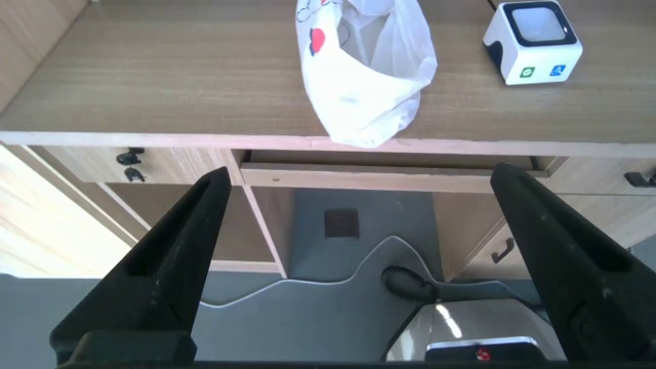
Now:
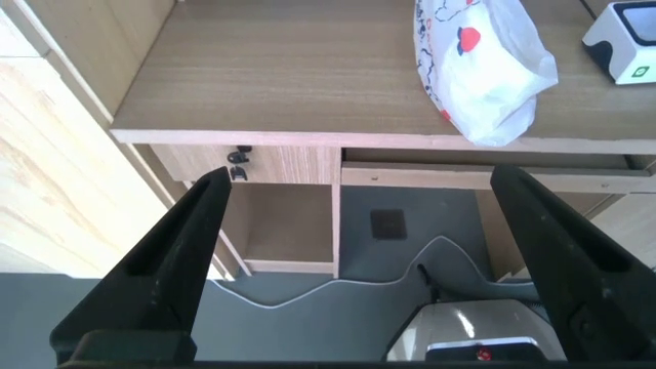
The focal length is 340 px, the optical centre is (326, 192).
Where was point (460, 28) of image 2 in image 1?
[311, 29]
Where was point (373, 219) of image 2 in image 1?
[326, 219]
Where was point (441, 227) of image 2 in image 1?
[394, 226]
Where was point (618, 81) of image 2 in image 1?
[507, 81]
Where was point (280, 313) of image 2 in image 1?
[226, 312]
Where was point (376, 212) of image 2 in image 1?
[330, 212]
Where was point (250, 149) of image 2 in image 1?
[142, 150]
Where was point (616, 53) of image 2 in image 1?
[505, 54]
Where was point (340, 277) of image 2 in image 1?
[289, 276]
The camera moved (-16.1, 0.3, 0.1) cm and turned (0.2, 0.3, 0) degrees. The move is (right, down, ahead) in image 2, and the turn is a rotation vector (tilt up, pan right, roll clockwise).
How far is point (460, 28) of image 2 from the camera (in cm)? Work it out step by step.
Match in image 1: (311, 29)
Lens distortion: small
Without the rotation = (311, 29) rotated by (-0.2, -0.3, 0) degrees = (309, 30)
Disparity in x = 309 − 460 = -151 px
Pixels from centre = 309 − 326 = -17 px
Depth = (focal length × move right − pixels from centre × move ahead) / disparity = (340 × (-16.1) − (-17) × 0.1) / (-151) = (-5474 − (-1.7)) / (-151) = -5472.3 / (-151) = 36.2 cm
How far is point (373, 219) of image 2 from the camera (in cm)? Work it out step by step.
Match in image 1: (326, 219)
Lens distortion: small
Without the rotation = (326, 219) rotated by (-0.2, -0.3, 0) degrees = (324, 220)
Disparity in x = 324 − 373 = -49 px
Pixels from centre = 324 − 326 = -2 px
Depth = (focal length × move right − pixels from centre × move ahead) / disparity = (340 × (-16.1) − (-2) × 0.1) / (-49) = (-5474 − (-0.2)) / (-49) = -5473.8 / (-49) = 111.7 cm
